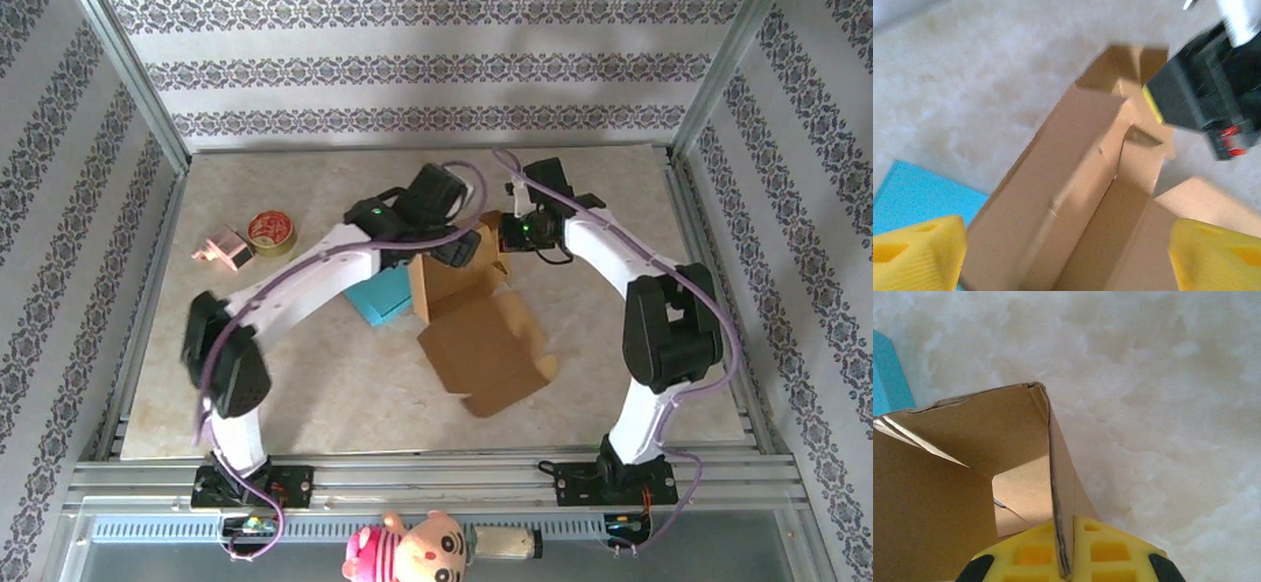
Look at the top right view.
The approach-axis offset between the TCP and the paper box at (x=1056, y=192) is 5.8 cm.
